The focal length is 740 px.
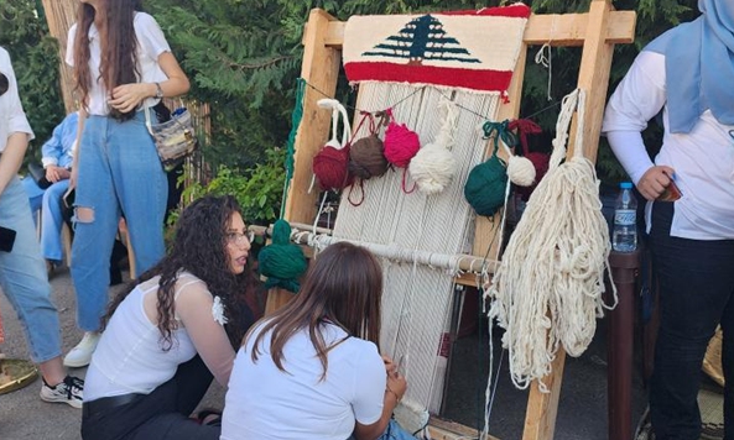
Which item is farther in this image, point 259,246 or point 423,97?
point 259,246

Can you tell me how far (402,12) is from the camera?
2.93m

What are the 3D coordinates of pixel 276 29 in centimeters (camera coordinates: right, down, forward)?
(-41, -88, 342)

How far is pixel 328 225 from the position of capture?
288 centimetres

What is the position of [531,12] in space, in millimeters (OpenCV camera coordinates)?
(526, -662, 2370)

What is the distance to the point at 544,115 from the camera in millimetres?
2958

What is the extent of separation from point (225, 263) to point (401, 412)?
29.7 inches

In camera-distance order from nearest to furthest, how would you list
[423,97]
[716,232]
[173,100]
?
[716,232]
[423,97]
[173,100]

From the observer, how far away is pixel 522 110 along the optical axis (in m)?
3.14

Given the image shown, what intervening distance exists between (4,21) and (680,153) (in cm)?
516

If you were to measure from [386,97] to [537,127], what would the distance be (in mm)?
585

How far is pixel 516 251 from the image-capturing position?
2.16 metres

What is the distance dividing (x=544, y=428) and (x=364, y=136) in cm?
115

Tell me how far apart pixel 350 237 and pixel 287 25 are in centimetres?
113

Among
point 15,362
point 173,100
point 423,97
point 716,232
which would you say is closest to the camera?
point 716,232

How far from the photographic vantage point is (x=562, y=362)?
90.0 inches

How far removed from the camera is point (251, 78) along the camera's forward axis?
337cm

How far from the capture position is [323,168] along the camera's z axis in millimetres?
2622

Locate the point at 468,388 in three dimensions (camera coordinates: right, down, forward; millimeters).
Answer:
(433, 721, 3152)

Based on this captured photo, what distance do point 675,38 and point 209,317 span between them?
163 cm

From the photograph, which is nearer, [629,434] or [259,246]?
[629,434]

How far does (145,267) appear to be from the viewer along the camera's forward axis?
3.09 metres

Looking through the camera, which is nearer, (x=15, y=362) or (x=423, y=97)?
(x=423, y=97)
